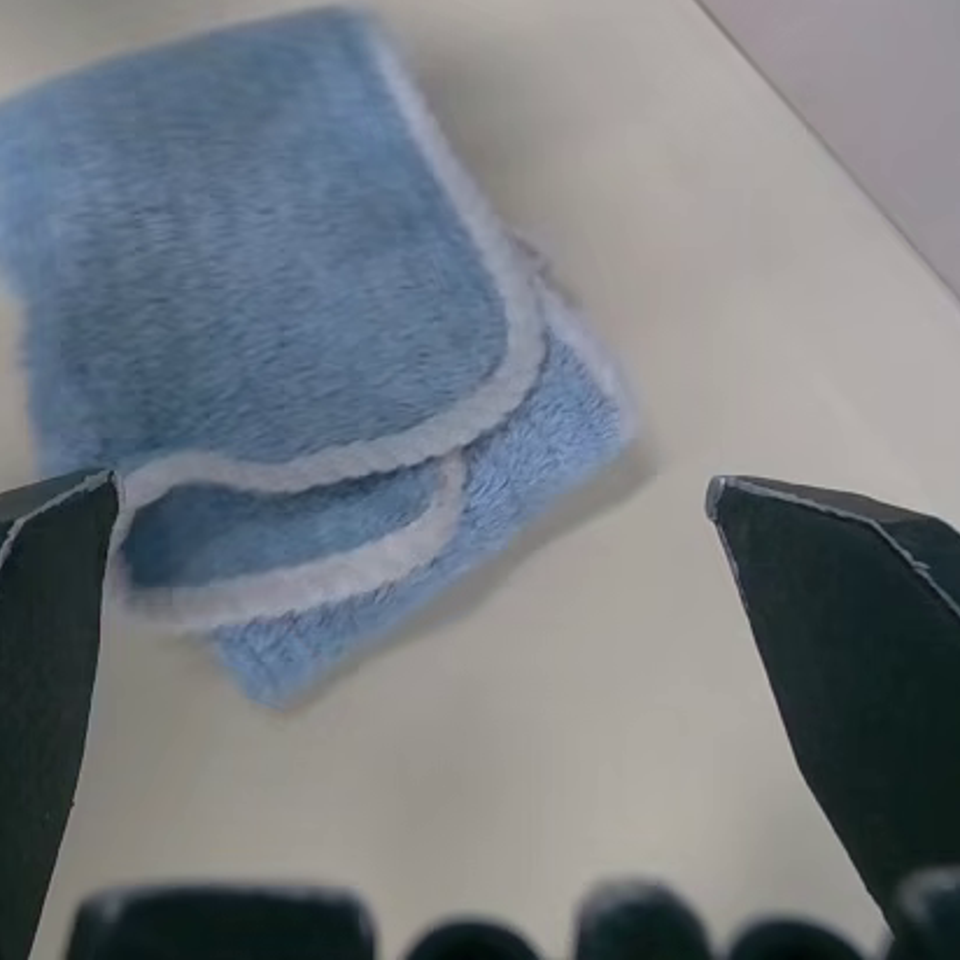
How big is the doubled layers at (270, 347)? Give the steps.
Actual span ~ 17.6 cm
Endpoints: (75, 72), (443, 591)
Apparent span = sqrt((443 - 75)**2 + (591 - 72)**2) = 636 px
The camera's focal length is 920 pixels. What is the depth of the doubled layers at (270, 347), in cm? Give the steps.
Depth = focal length * actual span / apparent span = 920 * 17.6 / 636 = 25.5 cm
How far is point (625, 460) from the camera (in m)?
0.241
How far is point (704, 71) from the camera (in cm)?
30.5
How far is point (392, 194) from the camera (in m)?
0.262
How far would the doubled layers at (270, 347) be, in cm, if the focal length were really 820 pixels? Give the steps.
Depth = focal length * actual span / apparent span = 820 * 17.6 / 636 = 22.7 cm
